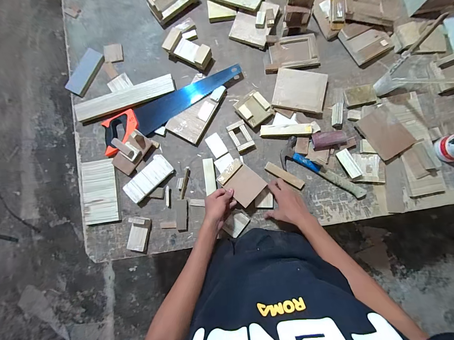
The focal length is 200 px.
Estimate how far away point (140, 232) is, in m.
0.622
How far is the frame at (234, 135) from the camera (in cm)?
65.6
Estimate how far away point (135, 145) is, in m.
0.618
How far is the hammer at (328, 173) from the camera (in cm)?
63.7
